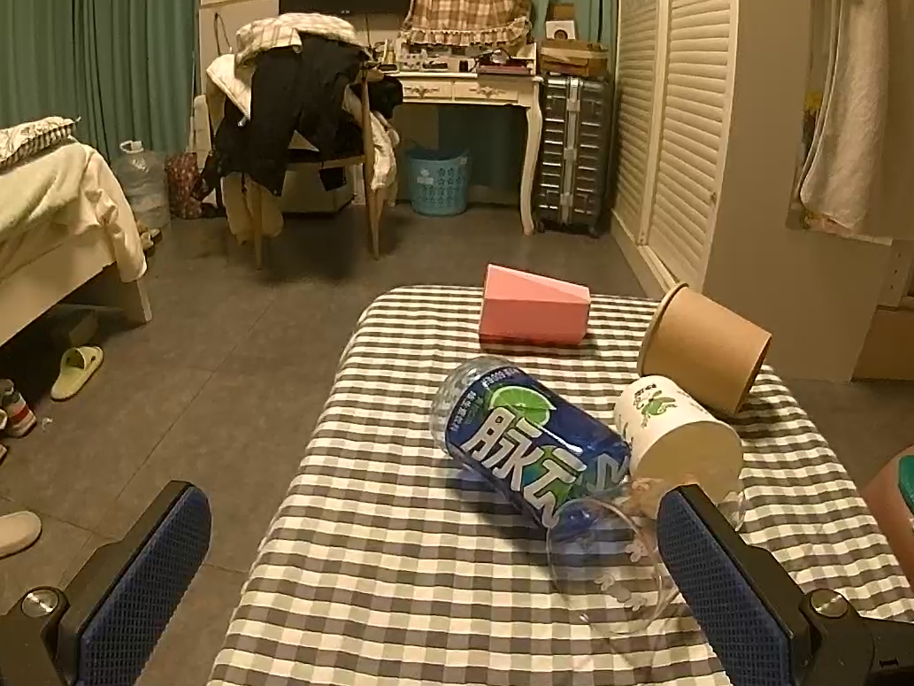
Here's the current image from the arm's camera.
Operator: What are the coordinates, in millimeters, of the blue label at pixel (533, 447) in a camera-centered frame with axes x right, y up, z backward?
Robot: [52, -59, -271]
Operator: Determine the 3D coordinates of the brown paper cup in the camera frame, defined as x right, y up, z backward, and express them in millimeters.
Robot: [194, -9, -367]
